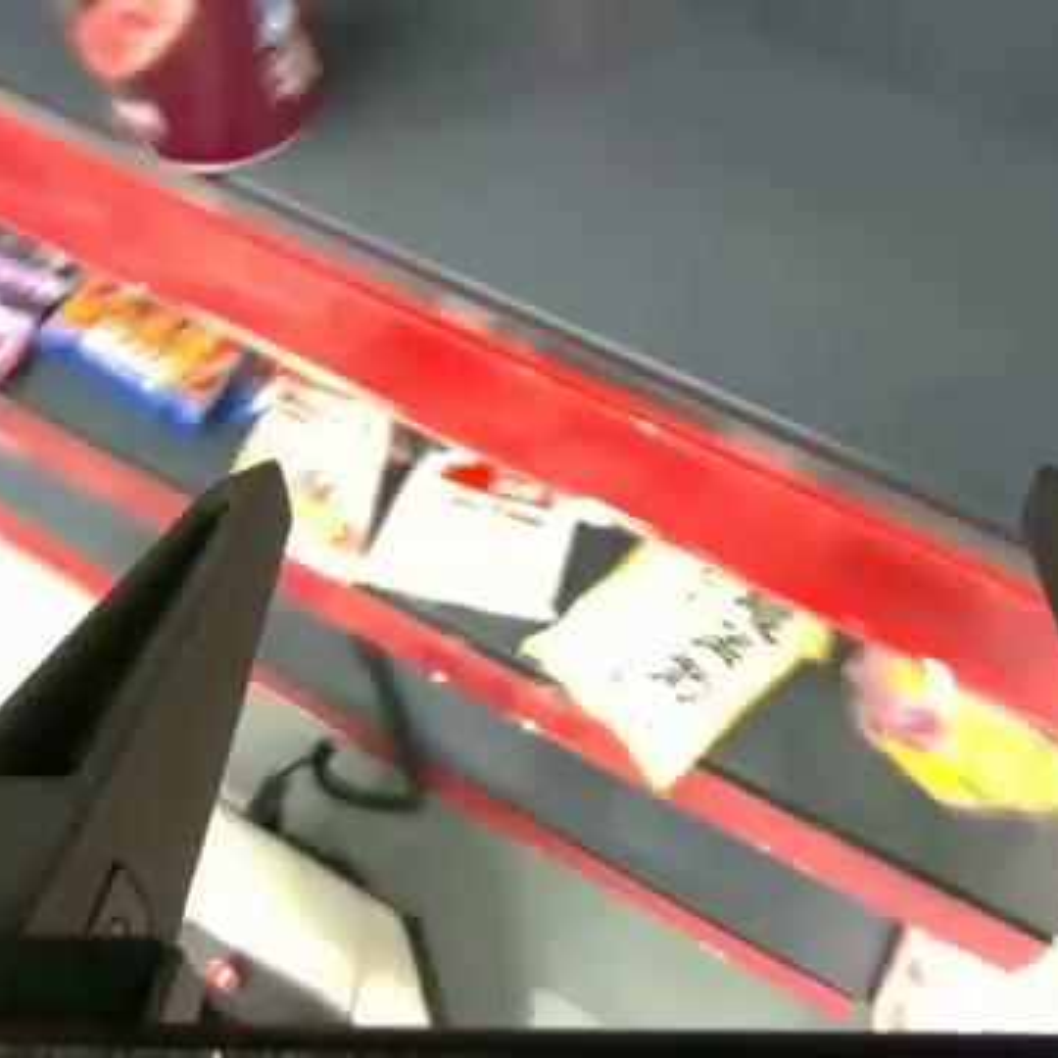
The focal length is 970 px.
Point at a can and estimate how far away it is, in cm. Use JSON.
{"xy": [207, 63], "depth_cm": 25.8}
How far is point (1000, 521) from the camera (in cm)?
24.0
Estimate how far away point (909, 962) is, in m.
0.99
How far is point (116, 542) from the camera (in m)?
1.23
